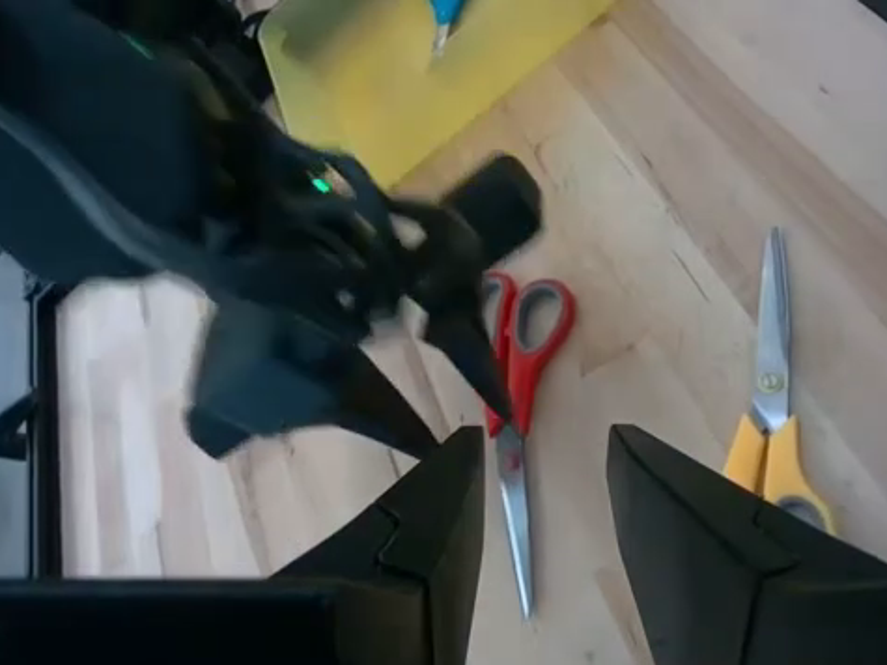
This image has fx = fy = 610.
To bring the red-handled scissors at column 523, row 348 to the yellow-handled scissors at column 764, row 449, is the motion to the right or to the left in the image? Right
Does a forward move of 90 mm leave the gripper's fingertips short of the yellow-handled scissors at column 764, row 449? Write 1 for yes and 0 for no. 1
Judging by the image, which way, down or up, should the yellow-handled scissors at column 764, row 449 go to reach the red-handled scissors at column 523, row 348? Up
